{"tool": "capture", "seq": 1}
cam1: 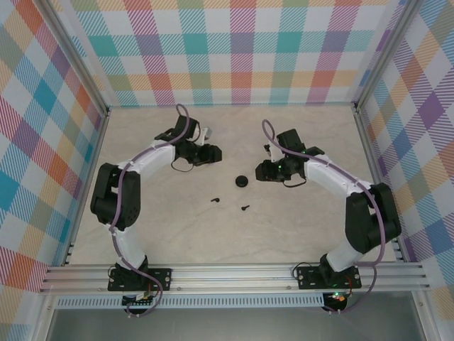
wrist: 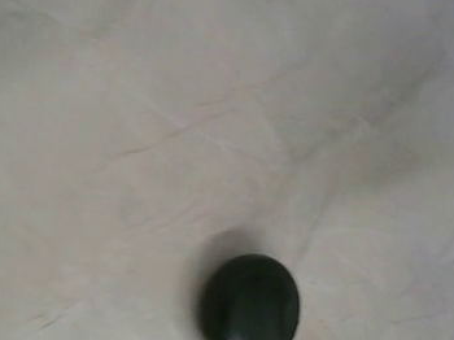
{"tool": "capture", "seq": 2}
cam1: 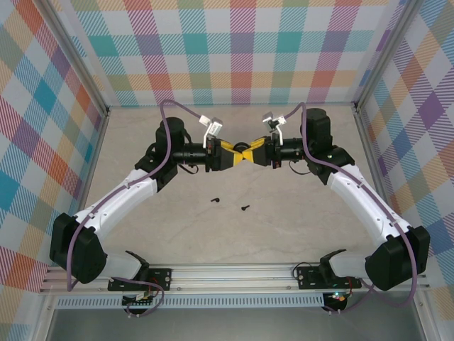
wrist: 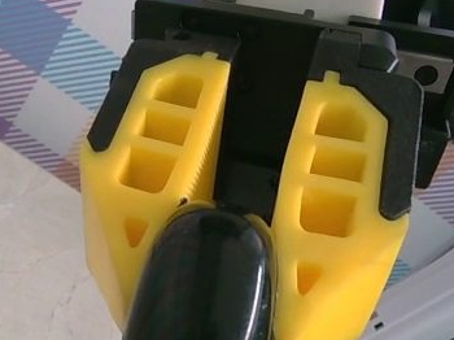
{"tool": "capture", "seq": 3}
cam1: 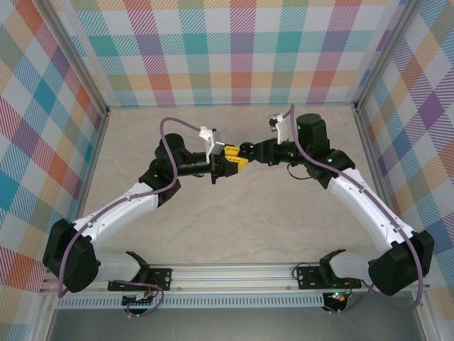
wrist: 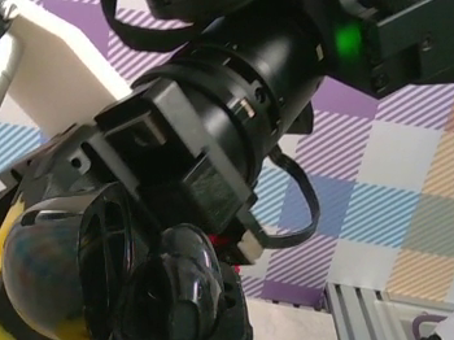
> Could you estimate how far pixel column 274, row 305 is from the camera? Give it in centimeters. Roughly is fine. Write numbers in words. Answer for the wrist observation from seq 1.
Twenty-two centimetres
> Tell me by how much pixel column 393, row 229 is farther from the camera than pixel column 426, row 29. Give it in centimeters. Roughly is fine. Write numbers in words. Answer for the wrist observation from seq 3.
Fifty-three centimetres
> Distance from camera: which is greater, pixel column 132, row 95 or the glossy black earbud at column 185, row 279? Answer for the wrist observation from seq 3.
Pixel column 132, row 95
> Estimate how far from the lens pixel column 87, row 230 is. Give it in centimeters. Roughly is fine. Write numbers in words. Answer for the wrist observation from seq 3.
Seven centimetres
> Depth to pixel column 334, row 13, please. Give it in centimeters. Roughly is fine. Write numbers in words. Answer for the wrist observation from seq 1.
Twenty-seven centimetres
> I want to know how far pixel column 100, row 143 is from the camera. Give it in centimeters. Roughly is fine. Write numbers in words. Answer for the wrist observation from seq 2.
Eleven centimetres
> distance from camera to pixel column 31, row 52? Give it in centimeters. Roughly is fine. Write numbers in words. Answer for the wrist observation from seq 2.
Sixty-seven centimetres
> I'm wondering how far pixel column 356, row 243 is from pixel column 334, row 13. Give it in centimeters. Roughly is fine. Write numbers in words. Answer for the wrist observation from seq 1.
Twelve centimetres
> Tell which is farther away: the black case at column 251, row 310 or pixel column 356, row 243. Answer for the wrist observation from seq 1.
Pixel column 356, row 243
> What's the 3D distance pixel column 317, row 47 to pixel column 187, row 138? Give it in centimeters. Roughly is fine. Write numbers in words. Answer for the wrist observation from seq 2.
Four centimetres
